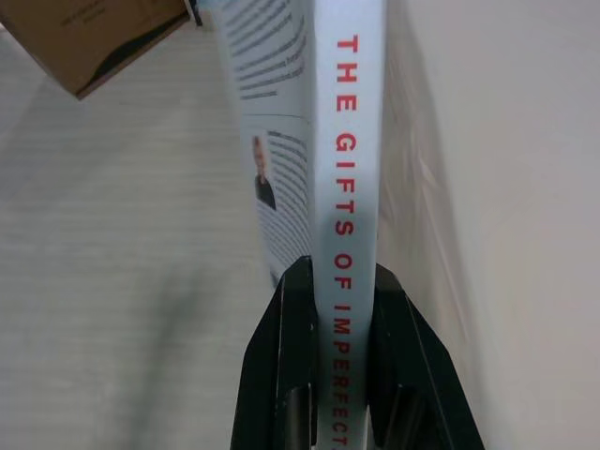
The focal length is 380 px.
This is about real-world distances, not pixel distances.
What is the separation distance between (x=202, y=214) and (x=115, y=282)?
0.777ft

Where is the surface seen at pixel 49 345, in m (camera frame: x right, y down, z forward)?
(-0.527, 0.259, 0.800)

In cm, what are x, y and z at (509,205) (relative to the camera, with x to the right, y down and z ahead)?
(18.8, -1.5, 34.4)

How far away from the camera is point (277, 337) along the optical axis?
71 mm

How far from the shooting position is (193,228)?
855 millimetres

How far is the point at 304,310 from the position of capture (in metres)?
0.074

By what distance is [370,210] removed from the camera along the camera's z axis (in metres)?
0.067

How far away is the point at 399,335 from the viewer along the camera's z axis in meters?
0.070

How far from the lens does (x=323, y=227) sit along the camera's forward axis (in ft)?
0.226

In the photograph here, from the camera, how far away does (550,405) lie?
0.261m

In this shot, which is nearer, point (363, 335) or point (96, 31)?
point (363, 335)

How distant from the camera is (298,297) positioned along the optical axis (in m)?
0.078

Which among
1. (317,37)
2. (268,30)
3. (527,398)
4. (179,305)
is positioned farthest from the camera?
(179,305)

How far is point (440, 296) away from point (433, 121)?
19.4 cm

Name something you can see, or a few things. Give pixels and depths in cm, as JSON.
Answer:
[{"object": "white book", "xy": [348, 142], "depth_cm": 6.6}]

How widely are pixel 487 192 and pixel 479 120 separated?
0.093m

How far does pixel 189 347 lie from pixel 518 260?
25.83 inches

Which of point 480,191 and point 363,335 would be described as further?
point 480,191
